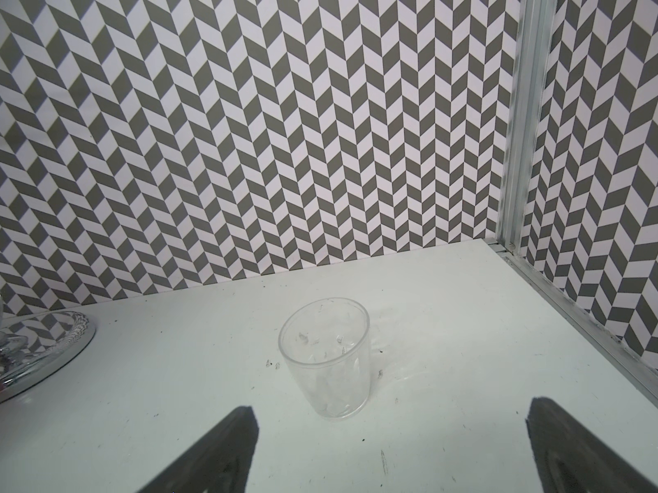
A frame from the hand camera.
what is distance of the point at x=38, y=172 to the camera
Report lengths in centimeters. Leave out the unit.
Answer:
45.9
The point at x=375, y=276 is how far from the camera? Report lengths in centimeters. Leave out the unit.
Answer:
44.4
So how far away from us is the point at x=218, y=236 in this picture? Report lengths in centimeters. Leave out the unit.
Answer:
48.8
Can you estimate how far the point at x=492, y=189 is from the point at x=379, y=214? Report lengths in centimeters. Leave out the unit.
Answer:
20.5
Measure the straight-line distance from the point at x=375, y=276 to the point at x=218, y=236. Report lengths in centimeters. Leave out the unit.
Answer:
26.9
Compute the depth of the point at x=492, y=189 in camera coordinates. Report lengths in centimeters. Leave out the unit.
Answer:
45.8
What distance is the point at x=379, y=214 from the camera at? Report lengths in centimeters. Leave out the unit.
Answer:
47.3
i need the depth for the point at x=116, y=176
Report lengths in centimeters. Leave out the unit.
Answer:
45.8
